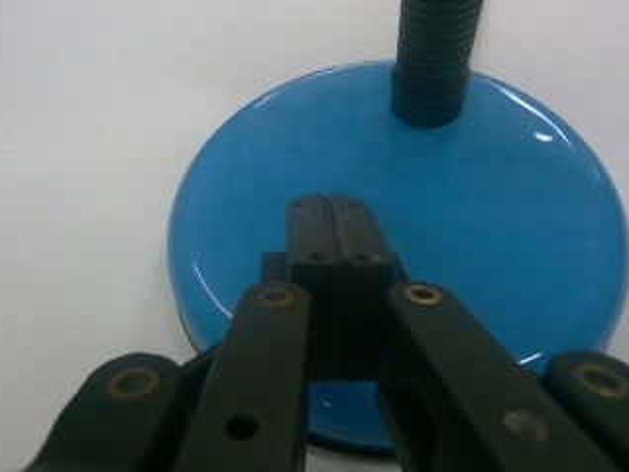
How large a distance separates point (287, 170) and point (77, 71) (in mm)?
167

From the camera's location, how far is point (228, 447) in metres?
0.045

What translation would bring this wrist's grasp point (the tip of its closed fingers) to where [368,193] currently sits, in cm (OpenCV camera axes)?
(1.3, -1.9, 1.7)

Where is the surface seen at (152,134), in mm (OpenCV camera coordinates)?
(-75, -47, 192)

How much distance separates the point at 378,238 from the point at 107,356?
0.100 metres

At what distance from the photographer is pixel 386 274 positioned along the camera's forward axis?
80 millimetres

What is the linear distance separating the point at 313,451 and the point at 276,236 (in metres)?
0.059

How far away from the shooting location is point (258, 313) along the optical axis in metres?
0.068

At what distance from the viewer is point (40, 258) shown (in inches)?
6.23

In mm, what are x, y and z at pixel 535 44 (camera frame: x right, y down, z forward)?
(103, -89, 203)

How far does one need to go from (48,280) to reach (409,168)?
0.441 feet

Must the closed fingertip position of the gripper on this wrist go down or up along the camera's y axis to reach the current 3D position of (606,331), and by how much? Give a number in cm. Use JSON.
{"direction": "down", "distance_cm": 1.7}

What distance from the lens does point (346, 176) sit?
134 mm

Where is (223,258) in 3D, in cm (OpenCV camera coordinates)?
(-2.6, 0.6, 12.2)

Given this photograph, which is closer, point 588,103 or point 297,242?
point 297,242

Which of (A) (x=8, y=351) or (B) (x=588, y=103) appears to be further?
(B) (x=588, y=103)

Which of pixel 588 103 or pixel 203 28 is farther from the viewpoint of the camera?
pixel 203 28

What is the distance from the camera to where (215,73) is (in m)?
0.214

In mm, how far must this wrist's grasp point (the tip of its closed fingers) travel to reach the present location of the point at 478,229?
44

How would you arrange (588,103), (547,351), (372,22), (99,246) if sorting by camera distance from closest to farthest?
(547,351), (99,246), (588,103), (372,22)

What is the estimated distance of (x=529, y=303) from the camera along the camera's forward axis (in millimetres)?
109

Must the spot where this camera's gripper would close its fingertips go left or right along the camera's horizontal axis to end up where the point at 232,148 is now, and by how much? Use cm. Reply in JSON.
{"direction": "left", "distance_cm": 3.1}

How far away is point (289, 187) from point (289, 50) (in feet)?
0.389

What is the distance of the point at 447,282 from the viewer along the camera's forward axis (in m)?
0.113

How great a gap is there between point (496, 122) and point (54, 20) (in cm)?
27.5

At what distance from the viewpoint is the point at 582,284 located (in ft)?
0.366

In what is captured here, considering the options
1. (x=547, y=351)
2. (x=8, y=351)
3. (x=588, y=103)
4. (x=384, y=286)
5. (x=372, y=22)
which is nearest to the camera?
(x=384, y=286)
